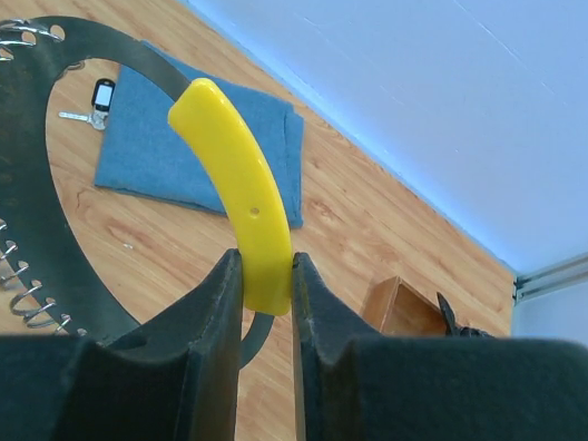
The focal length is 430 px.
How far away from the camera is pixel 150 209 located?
45.7 cm

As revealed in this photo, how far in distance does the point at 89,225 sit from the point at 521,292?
2.314 ft

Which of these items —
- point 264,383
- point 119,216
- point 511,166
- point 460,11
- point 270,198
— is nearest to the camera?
point 264,383

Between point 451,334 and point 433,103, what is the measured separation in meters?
0.317

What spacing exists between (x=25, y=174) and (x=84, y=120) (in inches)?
14.76

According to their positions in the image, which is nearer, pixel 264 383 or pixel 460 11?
pixel 264 383

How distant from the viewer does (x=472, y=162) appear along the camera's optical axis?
0.653 meters

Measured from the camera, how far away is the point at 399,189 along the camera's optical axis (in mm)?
687

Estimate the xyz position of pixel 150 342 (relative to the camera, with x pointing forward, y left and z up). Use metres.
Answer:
(0.074, 0.024, -0.021)

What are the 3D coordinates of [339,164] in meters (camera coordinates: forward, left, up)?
(0.640, -0.066, 0.083)

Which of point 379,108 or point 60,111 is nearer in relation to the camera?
point 60,111

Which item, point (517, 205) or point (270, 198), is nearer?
point (270, 198)

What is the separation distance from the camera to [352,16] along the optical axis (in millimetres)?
567

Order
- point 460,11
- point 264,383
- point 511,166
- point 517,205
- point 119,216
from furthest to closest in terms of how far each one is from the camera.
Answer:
1. point 517,205
2. point 511,166
3. point 460,11
4. point 119,216
5. point 264,383

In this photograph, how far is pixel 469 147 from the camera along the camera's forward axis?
25.17 inches

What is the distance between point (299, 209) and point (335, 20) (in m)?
0.270

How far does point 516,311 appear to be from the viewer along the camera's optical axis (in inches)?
29.35

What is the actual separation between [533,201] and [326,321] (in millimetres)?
679

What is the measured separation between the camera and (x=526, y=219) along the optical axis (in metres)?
0.691

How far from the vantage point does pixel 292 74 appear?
0.659m

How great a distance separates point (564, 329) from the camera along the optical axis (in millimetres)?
670

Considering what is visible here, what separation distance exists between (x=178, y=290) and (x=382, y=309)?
0.767 feet

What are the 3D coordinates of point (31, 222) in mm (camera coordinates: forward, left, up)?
(135, 83, -1)
